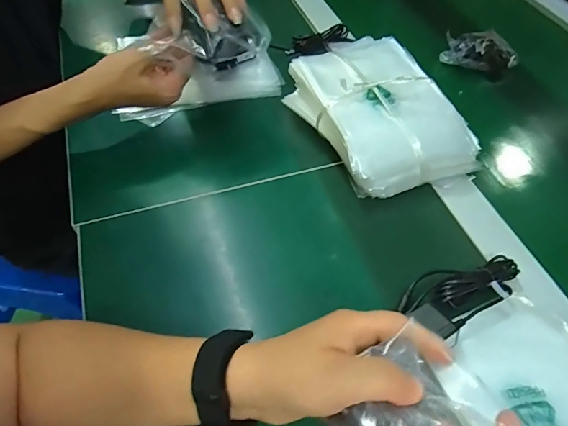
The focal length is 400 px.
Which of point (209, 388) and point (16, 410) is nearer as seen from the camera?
point (209, 388)

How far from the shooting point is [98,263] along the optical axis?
0.431 metres

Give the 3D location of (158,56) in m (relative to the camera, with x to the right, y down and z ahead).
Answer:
(-0.133, -0.165, 0.427)

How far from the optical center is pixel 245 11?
0.445 metres

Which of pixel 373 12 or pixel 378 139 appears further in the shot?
pixel 373 12

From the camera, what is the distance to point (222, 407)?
0.781ft

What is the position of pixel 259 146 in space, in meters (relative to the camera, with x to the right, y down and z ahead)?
(-0.031, -0.084, 0.507)

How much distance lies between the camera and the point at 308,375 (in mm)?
224

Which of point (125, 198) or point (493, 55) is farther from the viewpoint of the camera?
point (493, 55)

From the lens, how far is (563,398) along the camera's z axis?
1.048 ft

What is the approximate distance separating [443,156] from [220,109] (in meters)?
0.298

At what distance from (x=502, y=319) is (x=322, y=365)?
0.235m

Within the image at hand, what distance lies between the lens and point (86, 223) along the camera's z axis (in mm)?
436

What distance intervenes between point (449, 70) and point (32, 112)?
60.7 centimetres

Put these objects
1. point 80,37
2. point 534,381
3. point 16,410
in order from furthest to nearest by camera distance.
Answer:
point 80,37 → point 534,381 → point 16,410

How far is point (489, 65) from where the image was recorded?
0.652m

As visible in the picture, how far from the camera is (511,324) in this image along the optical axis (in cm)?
36.9

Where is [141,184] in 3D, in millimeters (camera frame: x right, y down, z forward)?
(-167, -33, 474)

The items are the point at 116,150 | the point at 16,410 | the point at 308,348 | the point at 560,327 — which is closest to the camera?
the point at 308,348

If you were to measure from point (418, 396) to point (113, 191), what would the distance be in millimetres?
386

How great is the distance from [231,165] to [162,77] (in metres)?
0.124

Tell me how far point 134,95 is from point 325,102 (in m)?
0.216

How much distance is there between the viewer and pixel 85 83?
0.428m
